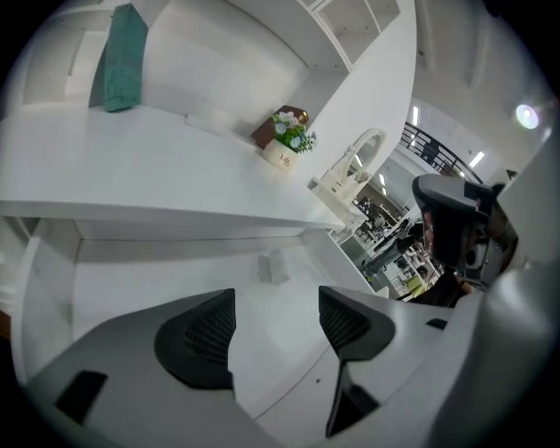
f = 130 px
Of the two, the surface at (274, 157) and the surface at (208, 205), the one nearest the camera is the surface at (208, 205).
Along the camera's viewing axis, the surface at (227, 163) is 238 millimetres out.
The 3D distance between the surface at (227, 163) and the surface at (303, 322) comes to 340 millimetres.
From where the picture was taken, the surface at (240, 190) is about 194 millimetres away.
